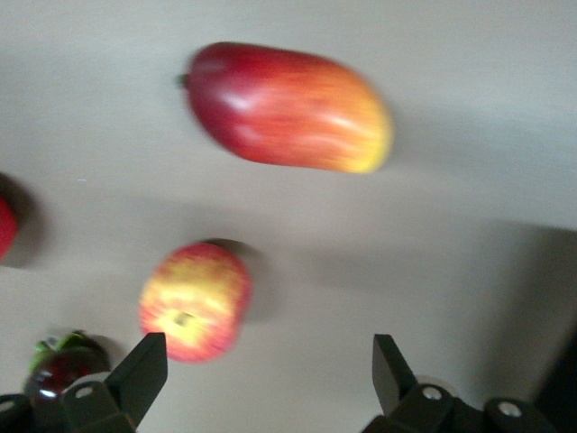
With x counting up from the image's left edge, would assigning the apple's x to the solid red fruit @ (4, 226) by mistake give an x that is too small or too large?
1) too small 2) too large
2) too large
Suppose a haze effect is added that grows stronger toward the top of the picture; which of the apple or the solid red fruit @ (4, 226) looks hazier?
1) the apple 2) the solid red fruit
2) the solid red fruit
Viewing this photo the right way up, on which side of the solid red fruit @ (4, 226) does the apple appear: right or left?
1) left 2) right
2) right
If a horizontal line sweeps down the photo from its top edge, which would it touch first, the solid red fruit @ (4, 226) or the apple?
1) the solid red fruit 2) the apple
1) the solid red fruit
